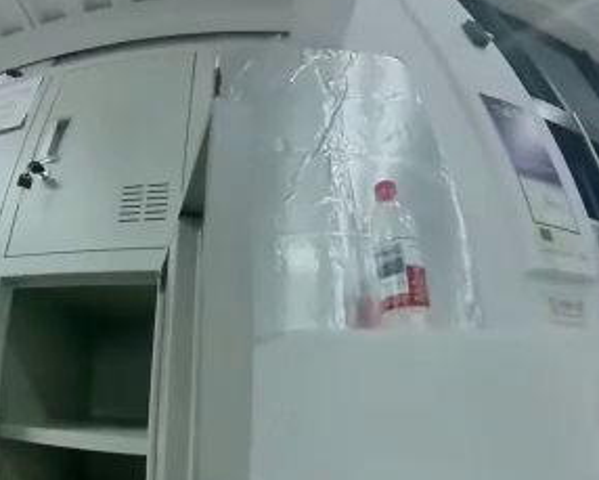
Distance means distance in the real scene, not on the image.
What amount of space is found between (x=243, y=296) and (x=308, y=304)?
0.311 m

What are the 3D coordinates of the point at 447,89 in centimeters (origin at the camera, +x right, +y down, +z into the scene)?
(64.9, -66.2, 139.8)

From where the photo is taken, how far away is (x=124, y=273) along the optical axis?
1.137 feet

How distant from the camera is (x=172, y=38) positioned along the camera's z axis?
134.2cm

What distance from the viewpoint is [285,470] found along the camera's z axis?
0.228m

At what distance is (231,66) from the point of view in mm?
667

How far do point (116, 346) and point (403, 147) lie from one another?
2.479 ft

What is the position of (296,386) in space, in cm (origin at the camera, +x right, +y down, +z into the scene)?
(0.2, 12.8, 26.4)

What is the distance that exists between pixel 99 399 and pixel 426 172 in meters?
0.847

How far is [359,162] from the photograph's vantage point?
58.1 centimetres

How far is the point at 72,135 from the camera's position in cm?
43.7

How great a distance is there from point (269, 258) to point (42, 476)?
53.8 centimetres

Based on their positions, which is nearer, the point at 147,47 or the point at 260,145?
the point at 260,145

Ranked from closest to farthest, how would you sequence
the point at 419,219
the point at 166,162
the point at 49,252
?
the point at 49,252, the point at 166,162, the point at 419,219

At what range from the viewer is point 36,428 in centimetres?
26.7

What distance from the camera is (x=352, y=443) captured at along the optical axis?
25.1 cm

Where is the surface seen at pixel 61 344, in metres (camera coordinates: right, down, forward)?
(-0.446, 0.180, 0.463)

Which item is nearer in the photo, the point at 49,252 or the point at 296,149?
the point at 49,252

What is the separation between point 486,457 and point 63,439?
49.3 cm

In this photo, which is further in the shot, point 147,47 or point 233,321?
point 147,47

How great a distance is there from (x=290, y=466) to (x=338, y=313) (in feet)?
0.736

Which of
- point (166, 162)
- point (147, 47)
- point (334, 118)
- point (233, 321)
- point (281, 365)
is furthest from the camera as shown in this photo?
point (147, 47)

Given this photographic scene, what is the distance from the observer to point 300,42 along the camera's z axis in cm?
75.0
